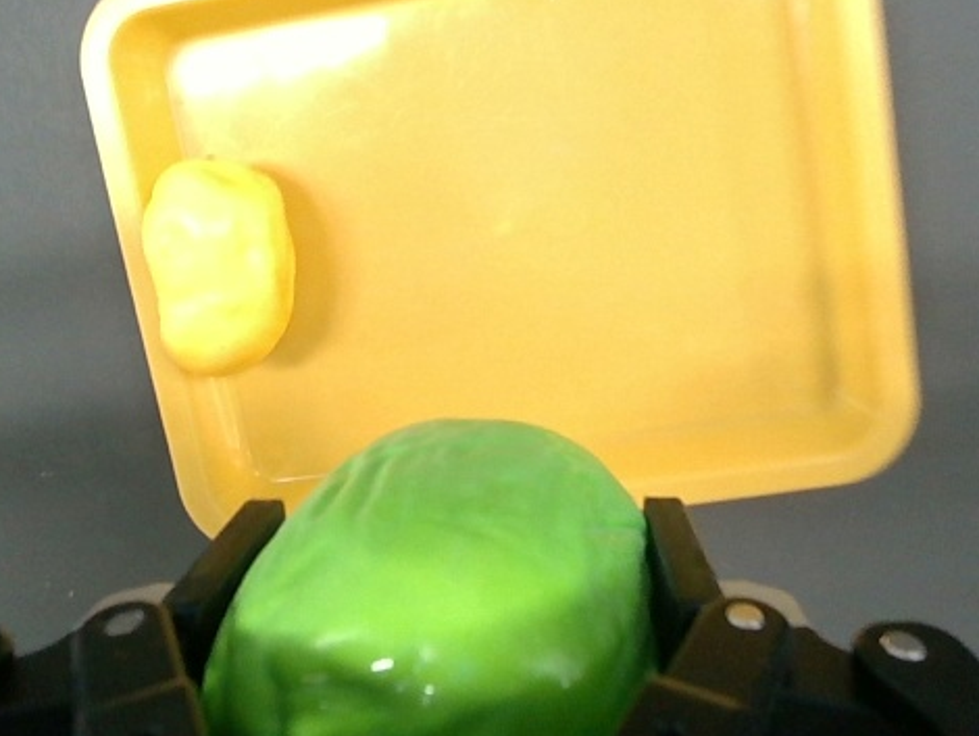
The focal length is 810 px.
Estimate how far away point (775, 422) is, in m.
0.373
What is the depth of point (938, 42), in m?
0.347
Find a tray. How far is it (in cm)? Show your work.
Pixel: (569, 130)
Endpoints: (132, 284), (891, 154)
Size in the image = √((891 - 132)² + (284 - 154)²) = 770 px
True size ≈ 32.9 cm
Depth = focal length · true size / size in the image = 810 · 32.9 / 770 = 34.6 cm
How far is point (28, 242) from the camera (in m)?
0.381
